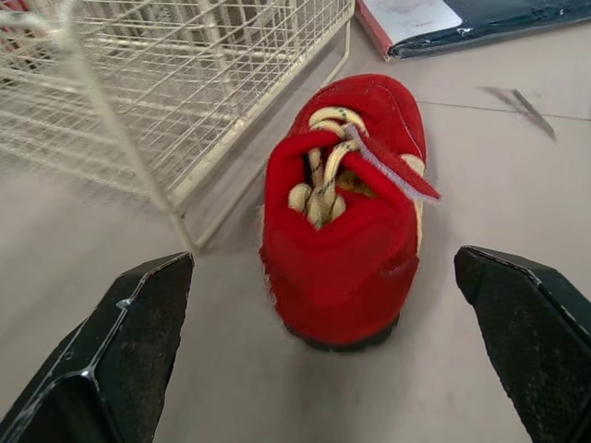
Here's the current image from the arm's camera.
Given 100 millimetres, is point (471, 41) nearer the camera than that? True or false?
false
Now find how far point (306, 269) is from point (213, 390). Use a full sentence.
A straight line from point (213, 390) to point (306, 269) would be 61 millimetres long.
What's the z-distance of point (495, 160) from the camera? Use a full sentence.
The picture puts point (495, 160) at a depth of 189 millimetres.
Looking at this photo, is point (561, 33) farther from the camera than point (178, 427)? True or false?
true
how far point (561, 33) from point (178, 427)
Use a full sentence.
distance from point (561, 33) to point (178, 427) is roughly 350 millimetres
